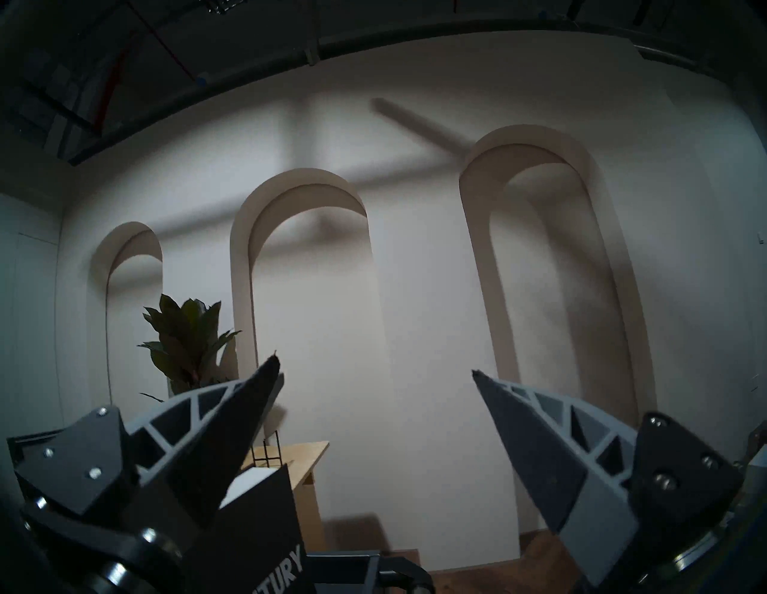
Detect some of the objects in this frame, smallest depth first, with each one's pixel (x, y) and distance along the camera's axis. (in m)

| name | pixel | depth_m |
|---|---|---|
| black box | [253, 544] | 0.224 |
| black wire rack | [276, 461] | 1.058 |
| green potted plant | [187, 348] | 1.312 |

